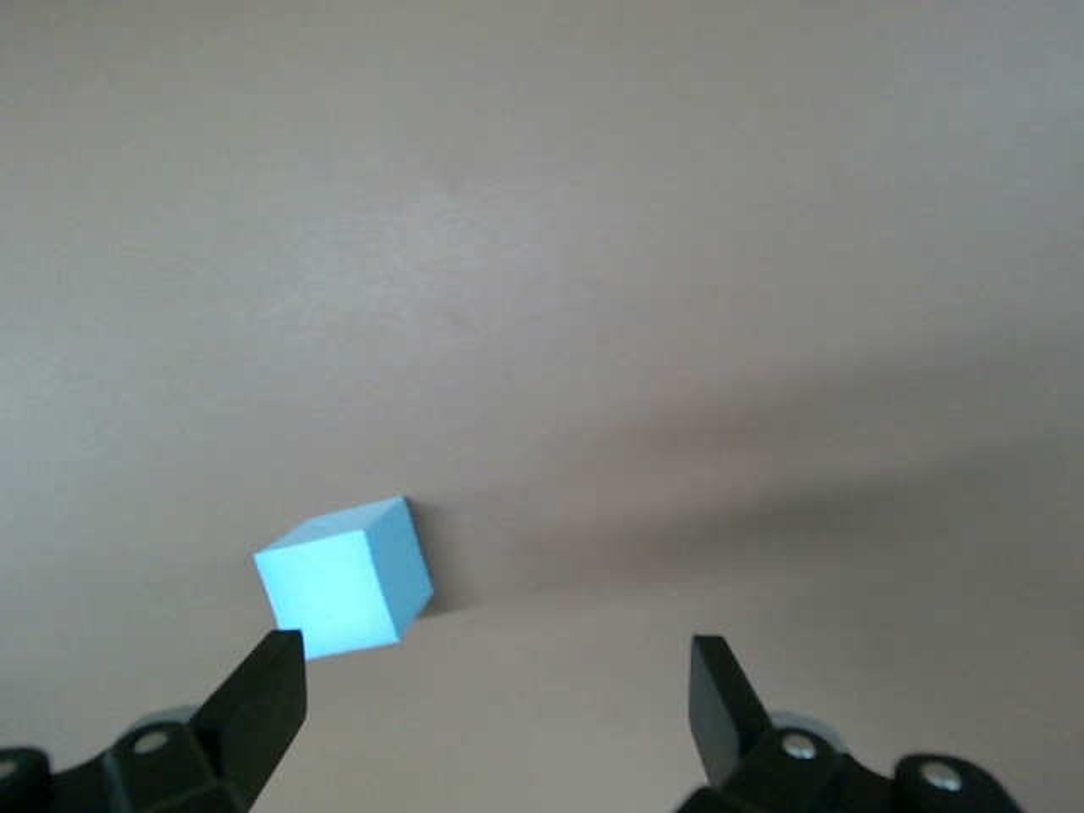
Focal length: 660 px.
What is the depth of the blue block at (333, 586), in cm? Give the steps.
Real size ≈ 8.1 cm
Endpoints: (272, 605), (422, 559)
Size in the image = √((422 − 272)² + (605 − 559)²) = 157 px
Depth = focal length × real size / size in the image = 660 × 8.1 / 157 = 34.1 cm
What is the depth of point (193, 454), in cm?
38.7
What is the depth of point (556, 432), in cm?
36.0
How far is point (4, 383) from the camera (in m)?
0.40
